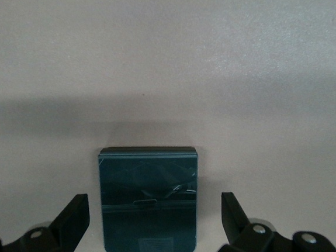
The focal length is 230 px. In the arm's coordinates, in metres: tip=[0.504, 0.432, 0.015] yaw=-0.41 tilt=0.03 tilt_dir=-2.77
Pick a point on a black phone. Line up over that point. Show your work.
Black phone: at (148, 173)
Going straight down, the gripper lands at: (155, 197)
Error right in the image ≈ -0.004 m
Error up in the image ≈ 0.019 m
Image right, in the arm's axes = (cos(yaw), sin(yaw)) = (cos(-0.41), sin(-0.41)) = (0.917, -0.399)
Image up, in the arm's axes = (-sin(yaw), cos(yaw)) = (0.399, 0.917)
Move = error right · image right + error up · image up = -0.004 · (0.917, -0.399) + 0.019 · (0.399, 0.917) = (0.004, 0.019) m
New position = tip + move = (0.504, 0.432) + (0.004, 0.019) = (0.508, 0.451) m
Distance to move = √(0.004² + 0.019²) = 0.019 m
Lined up to begin with (within 0.02 m)? 0.019 < 0.02, so yes
